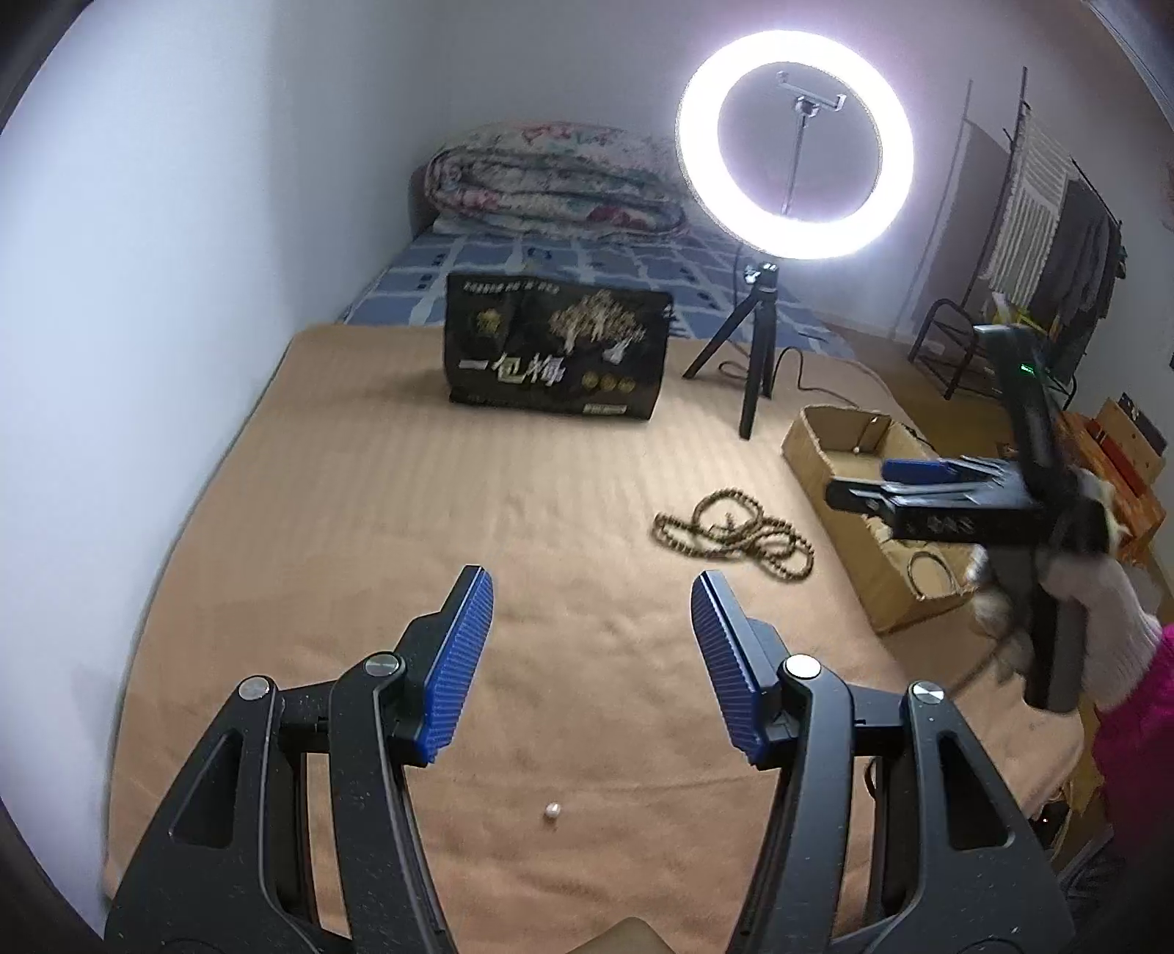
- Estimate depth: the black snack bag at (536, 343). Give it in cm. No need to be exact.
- 46 centimetres.
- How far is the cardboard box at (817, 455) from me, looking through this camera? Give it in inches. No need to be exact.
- 16 inches.
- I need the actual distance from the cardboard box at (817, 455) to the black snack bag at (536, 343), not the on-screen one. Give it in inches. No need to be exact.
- 12 inches.
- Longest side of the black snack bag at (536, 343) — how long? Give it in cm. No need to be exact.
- 23 centimetres.
